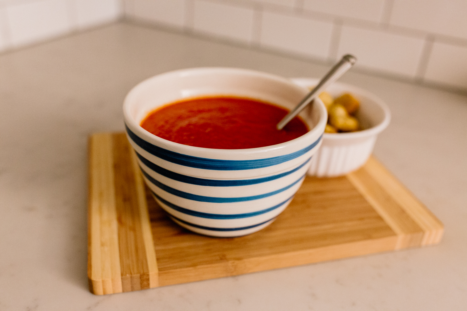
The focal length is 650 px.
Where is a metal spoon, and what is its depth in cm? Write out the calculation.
Pixel: (321, 86)
Edges: (277, 127), (353, 56)
Size in the image = √((353 − 277)² + (127 − 56)²) = 104 px
Physical size ≈ 8.0 cm
Distance = focal length × physical size / size in the image = 650 × 8.0 / 104 = 50.0 cm
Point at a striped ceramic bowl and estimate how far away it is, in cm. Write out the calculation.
Pixel: (221, 171)
Edges: (126, 123), (302, 179)
Size in the image = √((302 − 126)² + (179 − 123)²) = 185 px
Physical size ≈ 13.0 cm
Distance = focal length × physical size / size in the image = 650 × 13.0 / 185 = 45.7 cm
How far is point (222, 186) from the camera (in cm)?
43.8
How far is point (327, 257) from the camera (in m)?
0.485
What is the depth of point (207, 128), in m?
0.491
